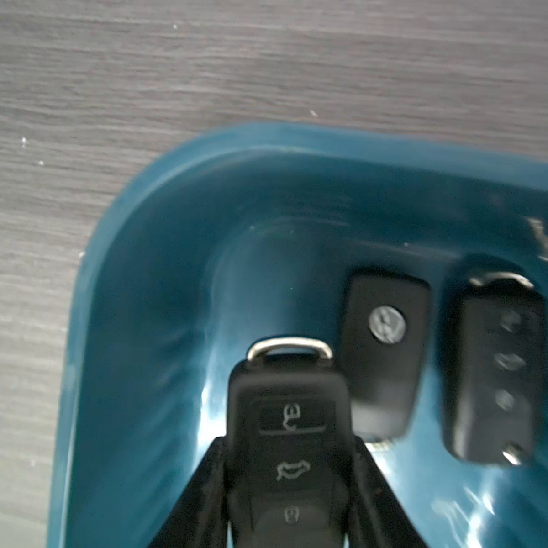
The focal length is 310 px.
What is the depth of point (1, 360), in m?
0.161
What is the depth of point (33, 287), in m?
0.154
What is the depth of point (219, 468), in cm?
7.8
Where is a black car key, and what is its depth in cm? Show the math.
Pixel: (289, 442)
Edges: (225, 442), (354, 442)
Apparent size = 354 - 225 = 129 px
Real size ≈ 3.3 cm
Depth = focal length × real size / apparent size = 310 × 3.3 / 129 = 7.9 cm
